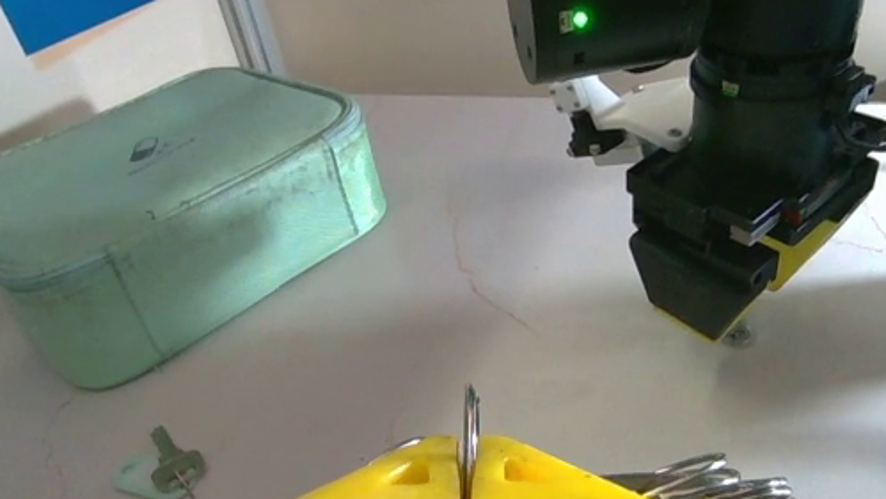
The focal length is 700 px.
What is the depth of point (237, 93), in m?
0.563
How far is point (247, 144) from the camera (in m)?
0.476
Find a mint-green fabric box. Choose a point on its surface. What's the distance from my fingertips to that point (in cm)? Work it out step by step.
Where the fingertips would meet: at (469, 475), depth ≈ 9.4 cm
Mint-green fabric box: at (126, 229), depth ≈ 40.0 cm
Ahead = object depth − fingertip depth = 40.0 − 9.4 = 30.6 cm
Right of the fingertips ≈ -19.2 cm
Down from the fingertips ≈ -2.7 cm
Total distance = √(ahead² + right² + down²) = √(30.6² + (-19.2)² + (-2.7)²) = 36.2 cm
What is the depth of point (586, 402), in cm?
35.2
